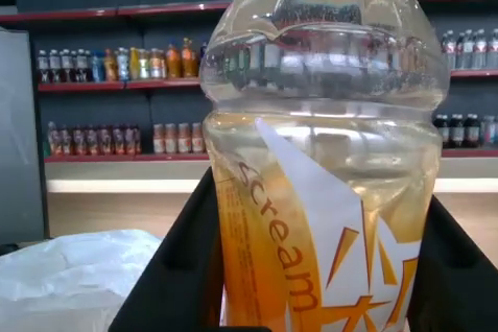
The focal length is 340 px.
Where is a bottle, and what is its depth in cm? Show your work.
Location: (494, 57)
Edges: (494, 29), (494, 68)
Apparent size = 68 - 29 = 39 px
Real size ~ 18.2 cm
Distance from the camera = focal length * real size / apparent size = 340 * 18.2 / 39 = 158.7 cm
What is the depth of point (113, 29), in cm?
178.1
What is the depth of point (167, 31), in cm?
177.6
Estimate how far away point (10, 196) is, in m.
0.45
